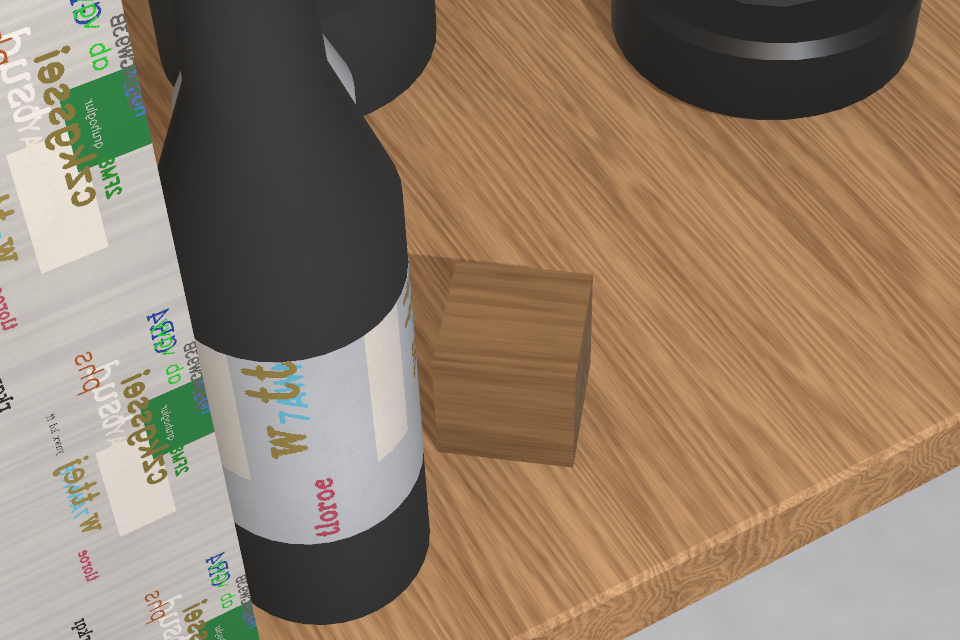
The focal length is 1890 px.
Prompt: Could you tell me how far apart the surface at (279, 485) and the cube at (513, 363) really are? Measure in inches.
Response: Approx. 3 inches

Prompt: Is the surface at (311, 405) nearer the camera than the cube at (513, 363), or is it the reverse?
Response: The surface at (311, 405)

Prompt: Is the surface at (245, 231) further away from the camera than the surface at (522, 521)? Answer yes or no.
Response: No

Prompt: What's the camera's distance to the surface at (347, 227)? Measure in inches.
Response: Approx. 17 inches

